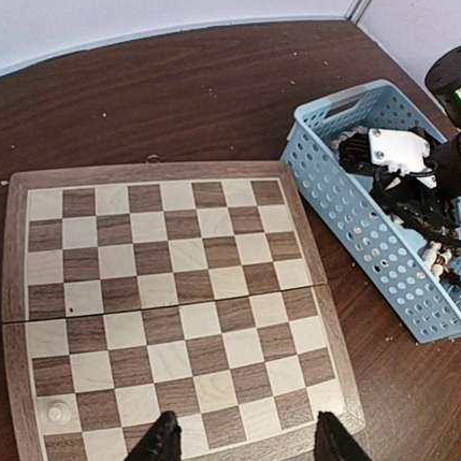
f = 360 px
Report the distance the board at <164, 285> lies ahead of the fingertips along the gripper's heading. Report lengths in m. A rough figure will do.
about 0.19 m
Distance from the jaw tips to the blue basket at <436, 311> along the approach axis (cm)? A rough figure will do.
about 20 cm
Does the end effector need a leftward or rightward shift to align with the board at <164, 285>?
left
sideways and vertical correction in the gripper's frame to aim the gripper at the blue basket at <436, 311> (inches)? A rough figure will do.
7 in to the right and 4 in down
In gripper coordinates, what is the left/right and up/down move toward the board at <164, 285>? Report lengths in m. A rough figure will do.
0.07 m to the left and 0.07 m down
